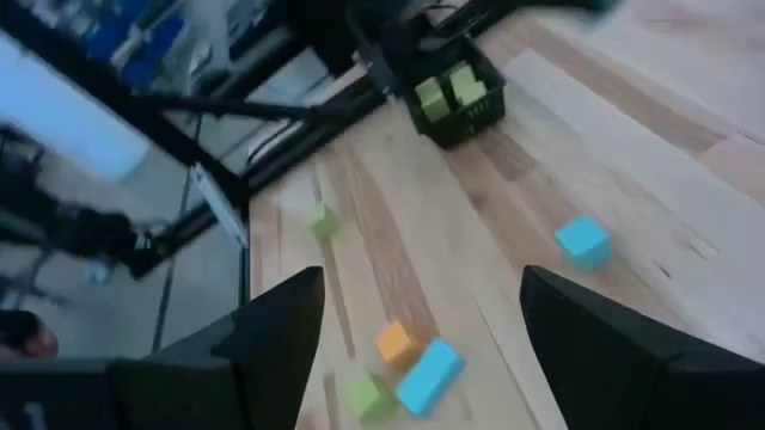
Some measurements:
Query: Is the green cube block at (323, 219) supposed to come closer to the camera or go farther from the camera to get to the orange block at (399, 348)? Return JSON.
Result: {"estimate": "closer"}
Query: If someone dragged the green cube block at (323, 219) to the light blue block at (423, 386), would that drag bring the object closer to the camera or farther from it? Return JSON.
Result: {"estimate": "closer"}
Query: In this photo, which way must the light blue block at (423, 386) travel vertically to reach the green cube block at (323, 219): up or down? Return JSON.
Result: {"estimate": "up"}
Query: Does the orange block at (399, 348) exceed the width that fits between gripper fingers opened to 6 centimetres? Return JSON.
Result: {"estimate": false}
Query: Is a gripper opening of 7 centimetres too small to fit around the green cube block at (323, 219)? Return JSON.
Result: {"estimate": false}
